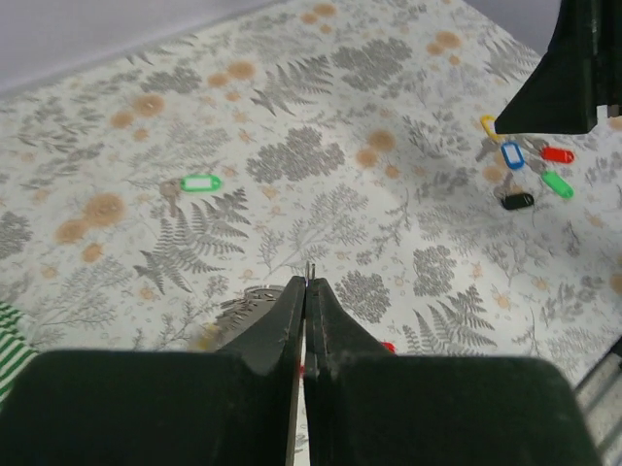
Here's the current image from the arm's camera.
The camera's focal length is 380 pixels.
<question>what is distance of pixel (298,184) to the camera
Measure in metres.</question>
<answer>The camera is 0.480 m from pixel (298,184).</answer>
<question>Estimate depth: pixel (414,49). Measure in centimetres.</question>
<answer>Looks like 63.2 cm.</answer>
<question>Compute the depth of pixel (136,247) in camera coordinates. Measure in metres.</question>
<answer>I'd say 0.421 m.</answer>
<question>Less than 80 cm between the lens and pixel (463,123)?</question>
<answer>Yes</answer>
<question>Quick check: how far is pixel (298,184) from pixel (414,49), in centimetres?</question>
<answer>34.9 cm or so.</answer>
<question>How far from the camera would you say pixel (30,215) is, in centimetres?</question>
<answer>It's 42.7 cm away.</answer>
